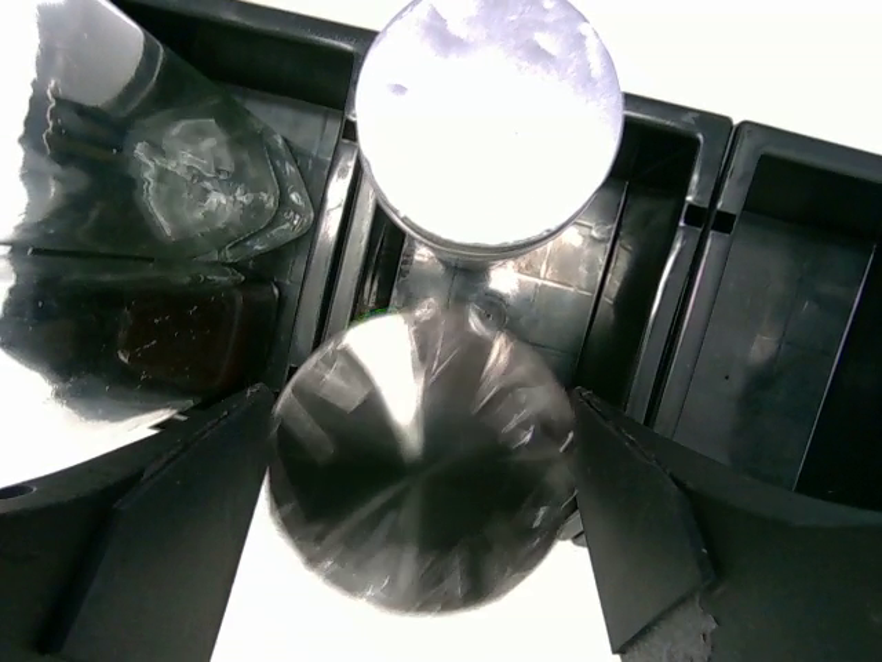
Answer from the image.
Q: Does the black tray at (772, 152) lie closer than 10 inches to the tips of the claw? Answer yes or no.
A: yes
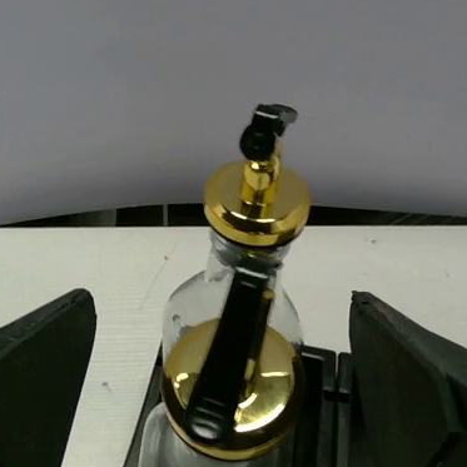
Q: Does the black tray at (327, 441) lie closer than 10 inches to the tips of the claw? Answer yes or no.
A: yes
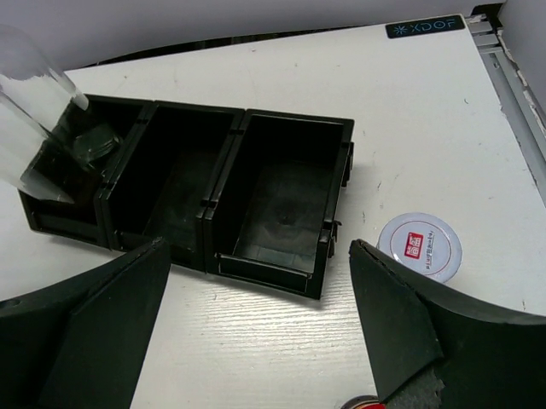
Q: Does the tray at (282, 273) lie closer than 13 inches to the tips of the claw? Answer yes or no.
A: yes
